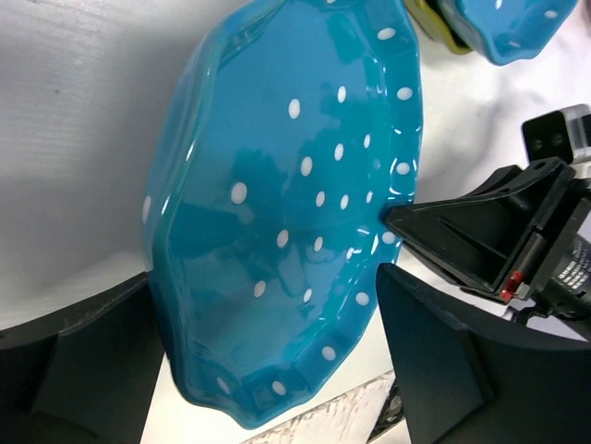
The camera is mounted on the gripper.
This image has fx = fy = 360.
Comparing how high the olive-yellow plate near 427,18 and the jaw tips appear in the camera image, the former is higher.
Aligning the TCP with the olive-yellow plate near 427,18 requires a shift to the right.
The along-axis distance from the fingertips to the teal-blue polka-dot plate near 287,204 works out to 1.9 inches.
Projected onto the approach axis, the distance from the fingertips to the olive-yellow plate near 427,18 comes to 5.0 inches.
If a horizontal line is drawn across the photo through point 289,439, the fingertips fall above it.
